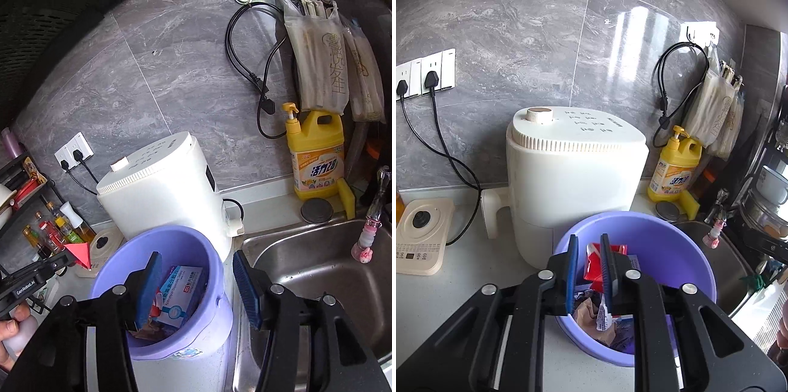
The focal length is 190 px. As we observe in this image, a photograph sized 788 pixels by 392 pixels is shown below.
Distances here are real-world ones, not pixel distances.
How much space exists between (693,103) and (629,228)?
1.407 ft

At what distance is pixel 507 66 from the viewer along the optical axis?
0.278 metres

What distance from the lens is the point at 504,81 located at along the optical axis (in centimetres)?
29.5

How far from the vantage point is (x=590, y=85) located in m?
0.361

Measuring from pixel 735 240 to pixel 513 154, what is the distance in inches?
25.19

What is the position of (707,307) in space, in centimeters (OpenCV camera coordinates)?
(4.5, 4.3, 5.2)

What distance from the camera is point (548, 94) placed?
0.347 m

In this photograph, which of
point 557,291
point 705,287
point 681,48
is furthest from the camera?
point 681,48

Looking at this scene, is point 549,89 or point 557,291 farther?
point 549,89

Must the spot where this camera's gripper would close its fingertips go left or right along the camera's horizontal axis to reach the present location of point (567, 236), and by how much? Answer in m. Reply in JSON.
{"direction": "left", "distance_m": 0.024}

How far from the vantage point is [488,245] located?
1.136 ft

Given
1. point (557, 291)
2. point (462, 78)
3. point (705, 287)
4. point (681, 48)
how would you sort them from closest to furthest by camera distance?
point (557, 291), point (705, 287), point (462, 78), point (681, 48)

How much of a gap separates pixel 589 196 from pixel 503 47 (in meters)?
0.341

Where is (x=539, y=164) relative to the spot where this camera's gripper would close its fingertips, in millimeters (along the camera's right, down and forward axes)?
(-53, -66, 62)

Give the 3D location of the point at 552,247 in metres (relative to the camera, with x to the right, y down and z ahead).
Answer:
(-0.059, 0.079, 0.272)

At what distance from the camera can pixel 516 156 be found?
7.71 inches

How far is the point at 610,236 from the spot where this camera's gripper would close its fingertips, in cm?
13.3

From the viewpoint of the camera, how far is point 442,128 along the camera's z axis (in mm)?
297

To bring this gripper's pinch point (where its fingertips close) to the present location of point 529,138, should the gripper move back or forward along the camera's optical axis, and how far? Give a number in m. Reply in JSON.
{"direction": "forward", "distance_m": 0.052}

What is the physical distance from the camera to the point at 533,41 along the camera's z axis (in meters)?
0.260

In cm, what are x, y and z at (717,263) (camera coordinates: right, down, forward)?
(40.4, 21.8, 46.4)

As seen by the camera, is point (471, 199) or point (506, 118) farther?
point (471, 199)

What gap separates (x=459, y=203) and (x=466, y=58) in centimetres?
36.0

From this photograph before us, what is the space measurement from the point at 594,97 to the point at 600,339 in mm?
446

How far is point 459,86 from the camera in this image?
0.259 metres

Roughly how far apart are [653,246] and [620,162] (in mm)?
136

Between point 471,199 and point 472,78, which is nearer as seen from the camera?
point 472,78
